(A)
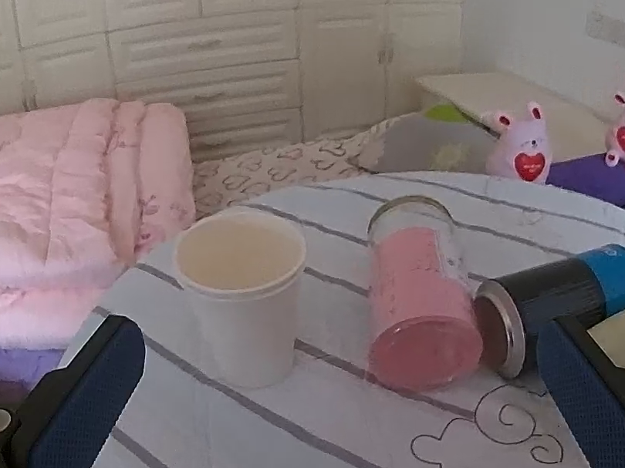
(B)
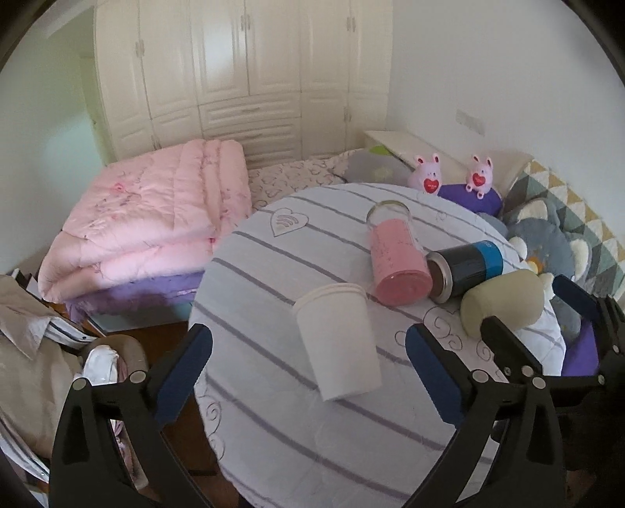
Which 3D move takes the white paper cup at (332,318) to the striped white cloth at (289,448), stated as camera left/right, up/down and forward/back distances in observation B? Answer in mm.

37 millimetres to the left / 113 millimetres down / 42 millimetres back

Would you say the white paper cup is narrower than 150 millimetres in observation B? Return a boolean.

true

